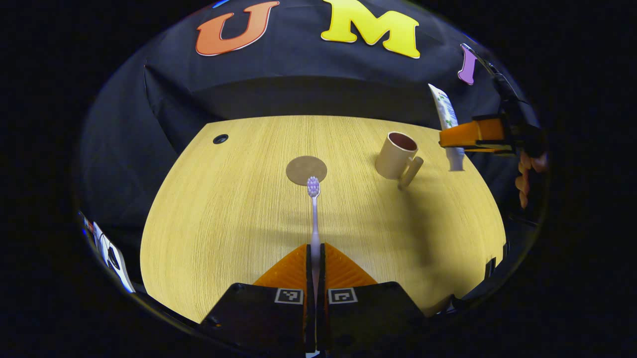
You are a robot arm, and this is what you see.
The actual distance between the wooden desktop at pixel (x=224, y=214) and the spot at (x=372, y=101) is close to 0.67 m.
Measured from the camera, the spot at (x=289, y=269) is 0.10 m away.
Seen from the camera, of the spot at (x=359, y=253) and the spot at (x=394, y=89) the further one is the spot at (x=394, y=89).
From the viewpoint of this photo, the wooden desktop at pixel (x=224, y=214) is 0.29 m away.
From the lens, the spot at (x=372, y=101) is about 0.55 m away.
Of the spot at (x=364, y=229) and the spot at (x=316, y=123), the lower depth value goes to the spot at (x=364, y=229).
